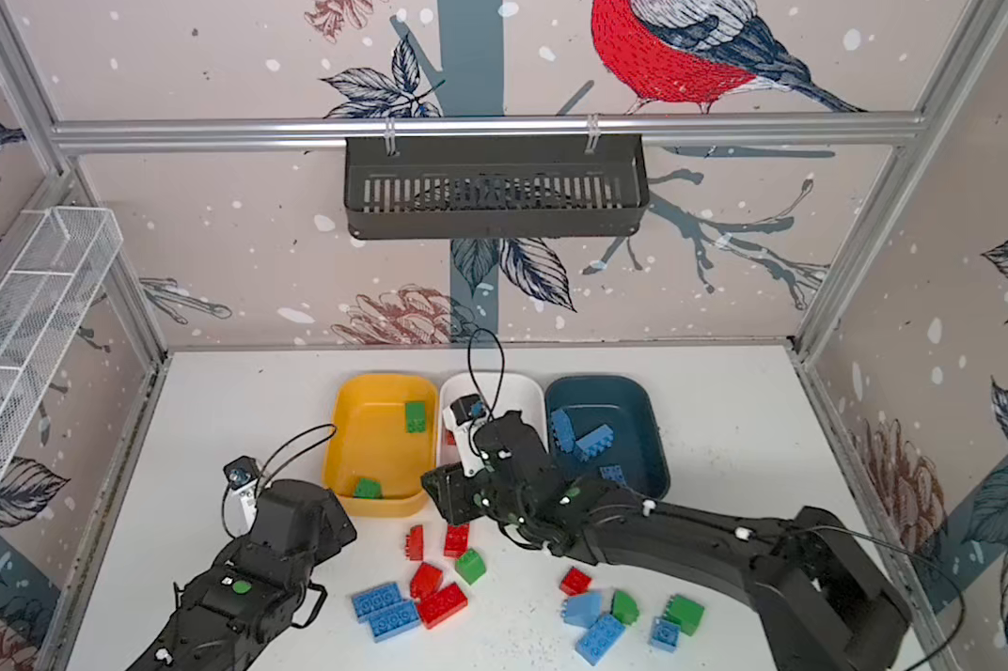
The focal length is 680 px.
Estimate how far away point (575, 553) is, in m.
0.67
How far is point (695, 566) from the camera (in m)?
0.56
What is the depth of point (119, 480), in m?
1.11
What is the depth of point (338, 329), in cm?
125.4
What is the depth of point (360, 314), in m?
1.23
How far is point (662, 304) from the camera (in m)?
1.22
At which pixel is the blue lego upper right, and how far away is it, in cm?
(564, 430), 107.2 cm
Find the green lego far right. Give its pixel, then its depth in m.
(677, 607), 0.895 m
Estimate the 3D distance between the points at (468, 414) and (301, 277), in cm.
51.6
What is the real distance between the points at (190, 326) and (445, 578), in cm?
66.6
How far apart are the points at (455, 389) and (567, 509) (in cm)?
44.6
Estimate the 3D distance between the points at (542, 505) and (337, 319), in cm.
65.8
